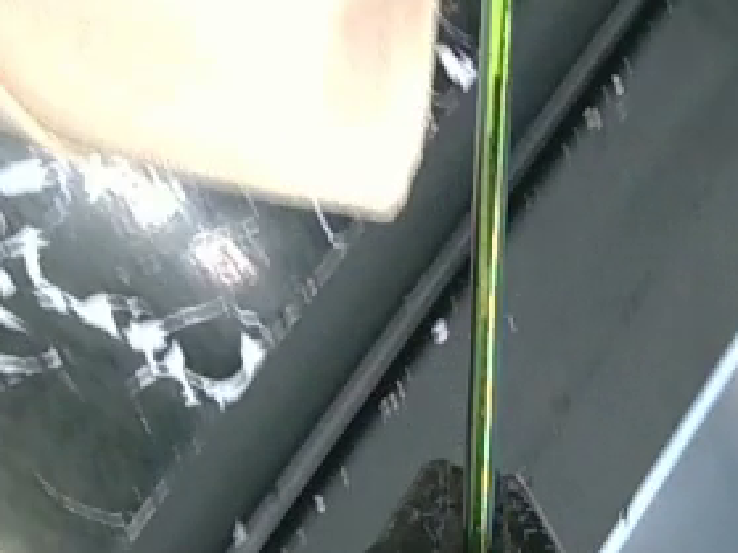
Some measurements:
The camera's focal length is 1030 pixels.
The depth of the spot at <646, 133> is 34.4 centimeters.
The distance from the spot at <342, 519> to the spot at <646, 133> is 16.2 centimeters.
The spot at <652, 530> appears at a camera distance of 38.8 centimeters.
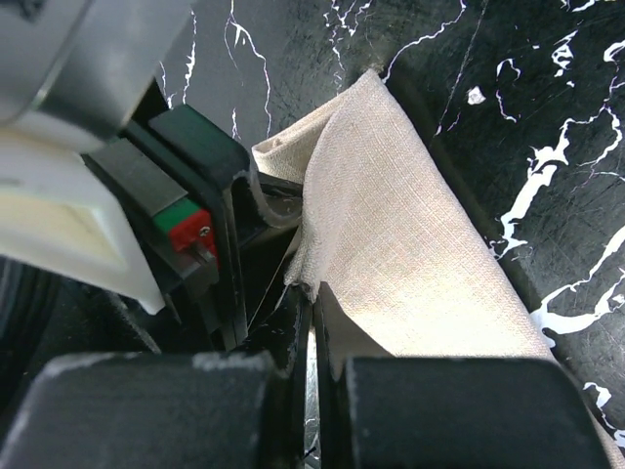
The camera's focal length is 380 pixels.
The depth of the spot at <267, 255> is 13.1 centimeters.
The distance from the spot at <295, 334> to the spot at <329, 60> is 13.1 centimeters.
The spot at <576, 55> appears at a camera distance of 13.0 centimeters.
